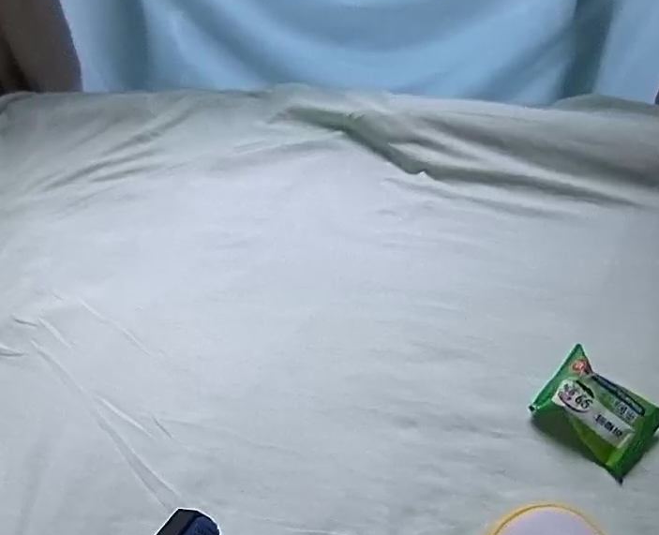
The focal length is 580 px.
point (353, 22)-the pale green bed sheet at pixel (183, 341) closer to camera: pale green bed sheet at pixel (183, 341)
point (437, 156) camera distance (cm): 68
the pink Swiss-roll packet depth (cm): pink Swiss-roll packet not found
